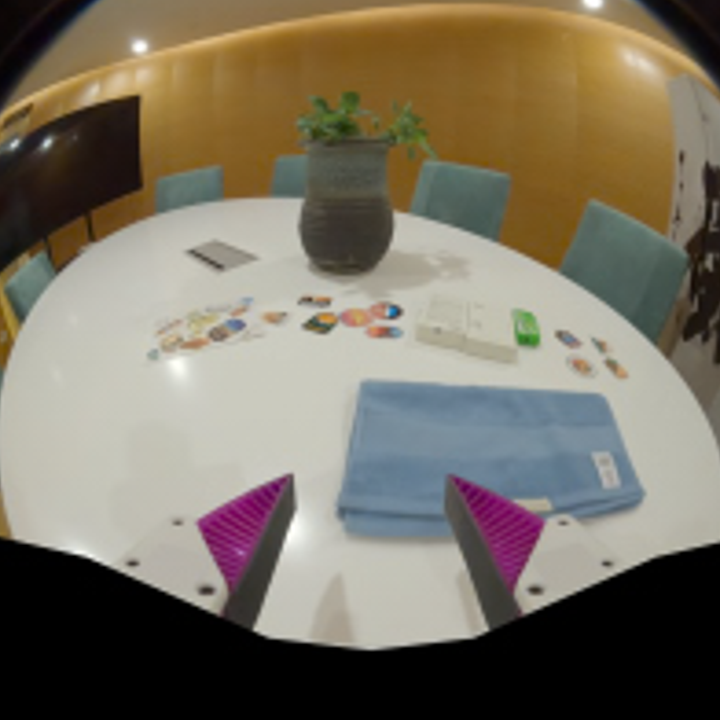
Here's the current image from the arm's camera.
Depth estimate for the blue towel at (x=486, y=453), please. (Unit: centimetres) 30.0 cm
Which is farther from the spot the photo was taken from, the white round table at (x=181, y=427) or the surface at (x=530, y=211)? the surface at (x=530, y=211)
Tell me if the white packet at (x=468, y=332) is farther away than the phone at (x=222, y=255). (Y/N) N
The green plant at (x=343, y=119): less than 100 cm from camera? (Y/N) Y
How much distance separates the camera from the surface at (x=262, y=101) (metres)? 2.367 m
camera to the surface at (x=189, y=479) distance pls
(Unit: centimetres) 28.4 cm
